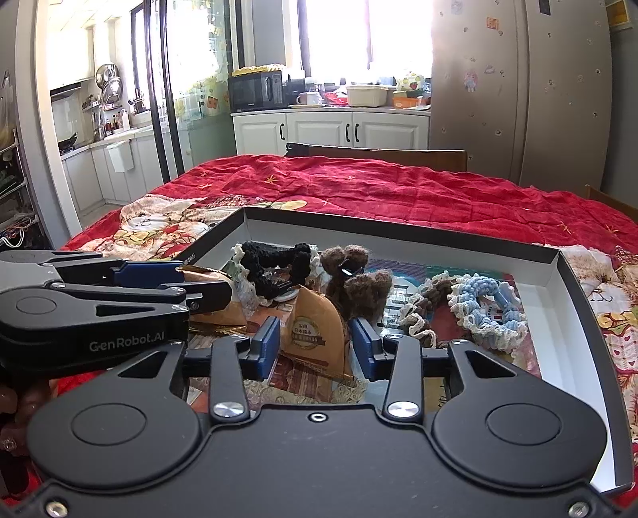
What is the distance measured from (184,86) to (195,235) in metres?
1.85

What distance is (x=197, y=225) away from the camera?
36.7 cm

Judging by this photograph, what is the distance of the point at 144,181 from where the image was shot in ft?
7.81

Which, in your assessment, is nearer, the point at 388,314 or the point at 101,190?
the point at 388,314

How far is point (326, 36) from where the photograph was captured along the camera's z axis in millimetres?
1818

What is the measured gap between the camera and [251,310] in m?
0.22

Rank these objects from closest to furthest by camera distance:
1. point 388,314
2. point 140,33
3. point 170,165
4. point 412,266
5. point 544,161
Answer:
point 388,314, point 412,266, point 544,161, point 170,165, point 140,33

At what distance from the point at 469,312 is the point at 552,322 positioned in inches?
3.53

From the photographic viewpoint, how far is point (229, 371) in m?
0.07

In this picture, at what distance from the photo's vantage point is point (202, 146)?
191.2 centimetres

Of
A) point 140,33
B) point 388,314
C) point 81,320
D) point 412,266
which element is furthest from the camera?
point 140,33

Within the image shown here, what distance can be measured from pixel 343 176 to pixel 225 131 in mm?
1912

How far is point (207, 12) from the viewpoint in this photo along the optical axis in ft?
5.13

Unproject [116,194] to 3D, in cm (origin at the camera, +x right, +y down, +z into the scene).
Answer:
(-225.7, -63.3, 273.4)

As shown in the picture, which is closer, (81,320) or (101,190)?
(81,320)

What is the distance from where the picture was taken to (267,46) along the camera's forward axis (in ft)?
6.27

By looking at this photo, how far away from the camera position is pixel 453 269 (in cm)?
23.9

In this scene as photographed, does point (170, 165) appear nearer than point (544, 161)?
No

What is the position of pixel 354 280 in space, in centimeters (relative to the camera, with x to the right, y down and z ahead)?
(2.2, 1.8, 17.9)

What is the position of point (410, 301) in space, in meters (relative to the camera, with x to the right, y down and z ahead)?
(0.065, 0.035, 0.199)

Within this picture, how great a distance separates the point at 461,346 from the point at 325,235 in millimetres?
204

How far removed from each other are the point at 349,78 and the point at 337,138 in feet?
1.90

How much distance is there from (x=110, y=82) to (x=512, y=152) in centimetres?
408.9
